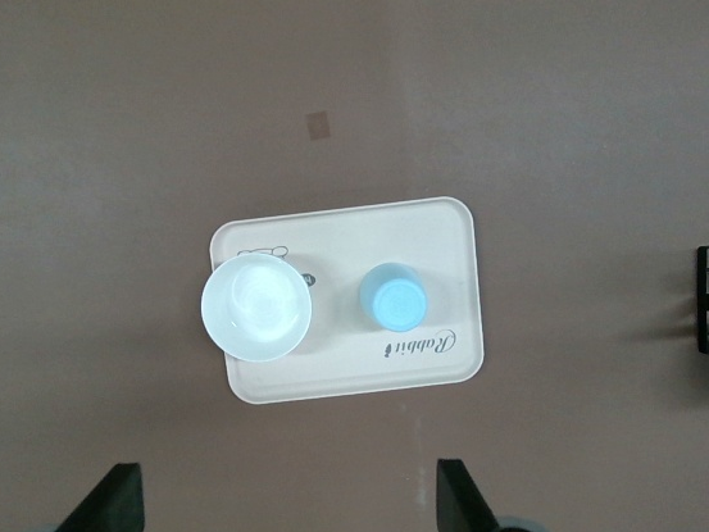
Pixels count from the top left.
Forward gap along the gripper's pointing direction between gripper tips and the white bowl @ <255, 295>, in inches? 16.2 in
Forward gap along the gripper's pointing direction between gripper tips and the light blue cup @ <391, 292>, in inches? 13.5 in
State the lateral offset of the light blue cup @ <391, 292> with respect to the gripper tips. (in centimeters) right: 7.9 cm
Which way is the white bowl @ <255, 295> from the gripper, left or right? left
